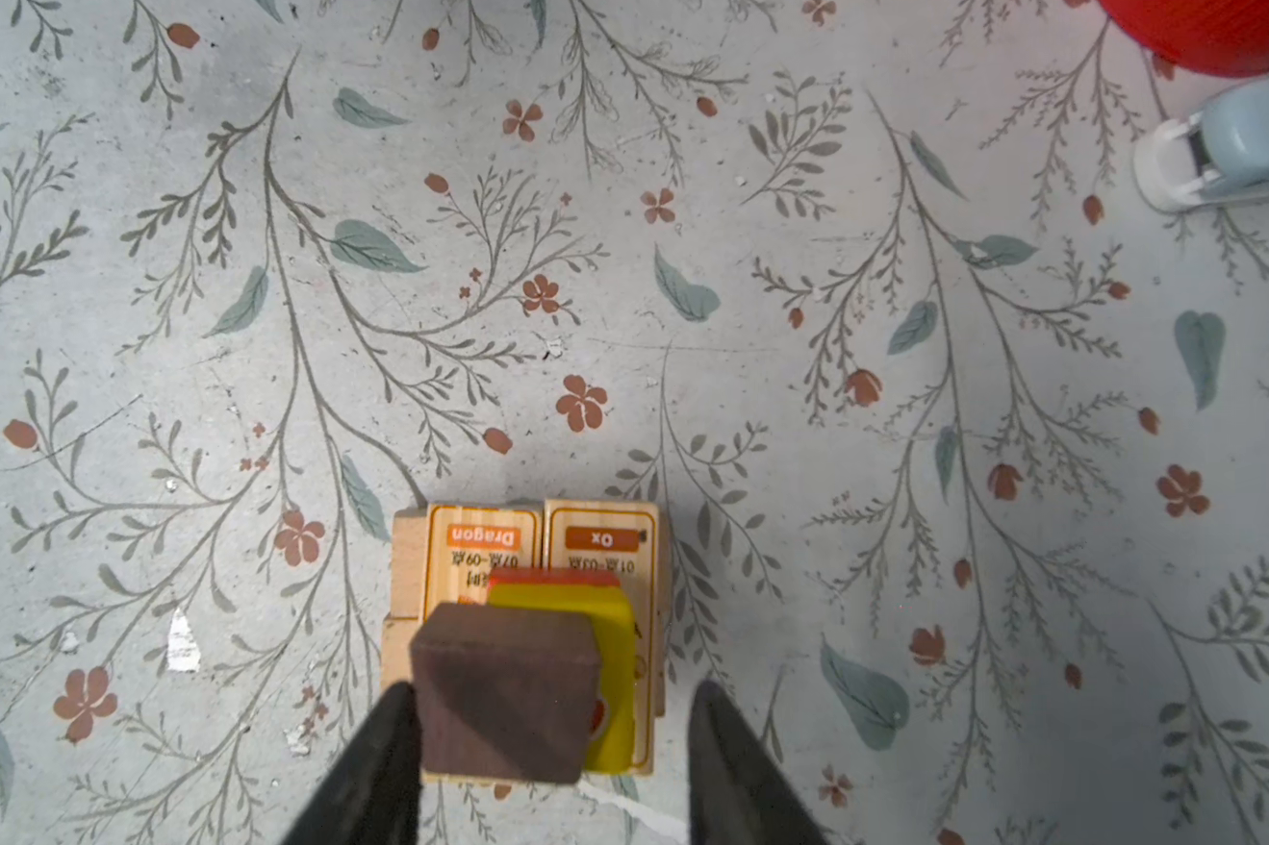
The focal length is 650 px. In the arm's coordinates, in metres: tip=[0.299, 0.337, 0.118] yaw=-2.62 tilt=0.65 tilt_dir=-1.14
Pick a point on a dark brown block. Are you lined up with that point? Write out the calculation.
Dark brown block: pixel (502, 664)
Where the gripper would land if it went straight down: (544, 696)
Error right in the image: about -0.007 m
Error up in the image: about 0.004 m
Image right, in the arm's axes = (cos(yaw), sin(yaw)) = (cos(-2.62), sin(-2.62)) = (-0.867, -0.498)
Image up, in the arm's axes = (-sin(yaw), cos(yaw)) = (0.498, -0.867)
Move = error right * image right + error up * image up = -0.007 * (-0.867, -0.498) + 0.004 * (0.498, -0.867) = (0.008, 0.000) m
Target = tip + move = (0.299, 0.337) + (0.008, 0.000) = (0.307, 0.337) m
Distance to move = sqrt(0.008^2 + 0.000^2) = 0.008 m
Lined up (within 0.02 m)? 0.008 < 0.02, so yes
